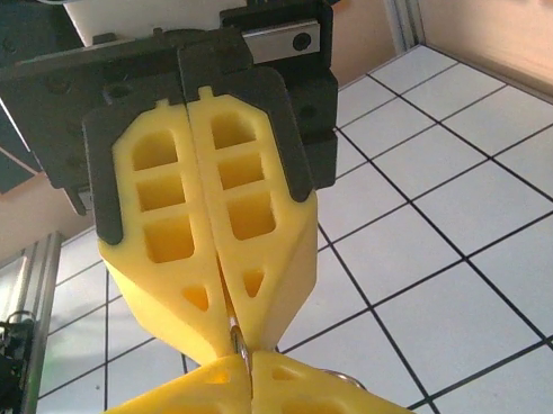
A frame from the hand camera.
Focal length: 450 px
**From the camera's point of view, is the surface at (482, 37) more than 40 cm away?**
yes

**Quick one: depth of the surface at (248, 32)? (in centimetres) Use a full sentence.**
Seen from the camera, the surface at (248, 32) lies at a depth of 13.8 cm.

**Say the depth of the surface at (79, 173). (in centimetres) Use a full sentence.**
From the lens, the surface at (79, 173) is about 14.6 cm away.

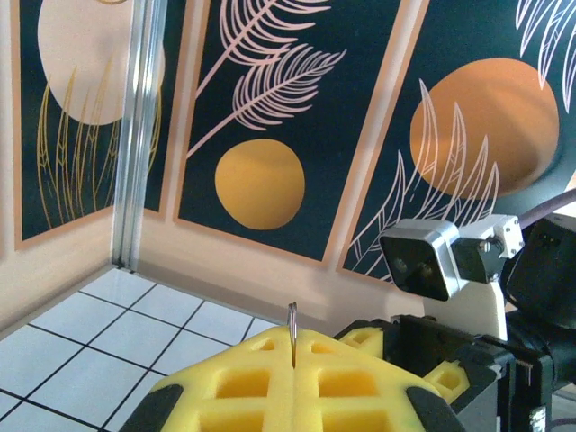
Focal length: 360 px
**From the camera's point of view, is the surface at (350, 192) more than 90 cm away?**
no

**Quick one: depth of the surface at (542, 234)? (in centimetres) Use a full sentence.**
Seen from the camera, the surface at (542, 234) lies at a depth of 22.7 cm.

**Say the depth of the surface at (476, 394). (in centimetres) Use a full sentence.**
From the lens, the surface at (476, 394) is about 15.5 cm away.

